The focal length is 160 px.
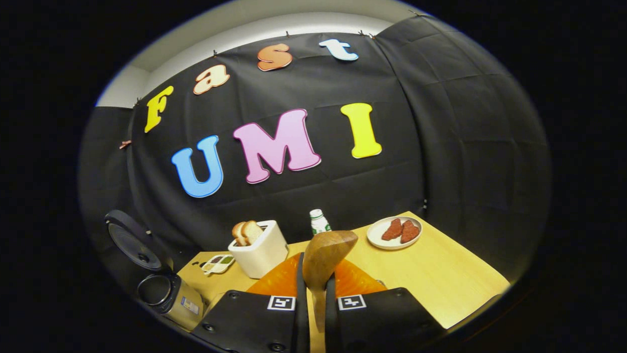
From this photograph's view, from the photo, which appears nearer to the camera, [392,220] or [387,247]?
[387,247]

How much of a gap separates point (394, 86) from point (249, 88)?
842 millimetres

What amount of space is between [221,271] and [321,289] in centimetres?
63.4

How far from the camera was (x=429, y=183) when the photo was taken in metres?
0.745

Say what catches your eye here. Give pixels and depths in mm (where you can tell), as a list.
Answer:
- plate (393,232): 486 mm
- small dish (218,263): 521 mm
- bottle (319,222): 479 mm
- open cooker (163,293)
- toaster (261,248): 416 mm

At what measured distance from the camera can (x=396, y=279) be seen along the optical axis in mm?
284

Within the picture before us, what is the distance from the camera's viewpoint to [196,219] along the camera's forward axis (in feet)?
2.201

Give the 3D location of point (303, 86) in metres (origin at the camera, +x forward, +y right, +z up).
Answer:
(0.703, -0.051, 0.523)

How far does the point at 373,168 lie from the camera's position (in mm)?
764

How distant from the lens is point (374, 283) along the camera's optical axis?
0.077m

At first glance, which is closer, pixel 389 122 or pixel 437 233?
pixel 437 233

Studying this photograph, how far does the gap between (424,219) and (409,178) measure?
0.326m

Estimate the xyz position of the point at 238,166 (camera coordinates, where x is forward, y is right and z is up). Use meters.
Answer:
(0.701, -0.356, 0.057)

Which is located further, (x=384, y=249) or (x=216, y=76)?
(x=216, y=76)

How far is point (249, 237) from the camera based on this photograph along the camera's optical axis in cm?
43.5

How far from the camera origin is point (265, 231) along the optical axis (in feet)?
1.631

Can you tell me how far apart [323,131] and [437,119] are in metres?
0.642

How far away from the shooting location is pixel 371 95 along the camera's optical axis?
74.1cm
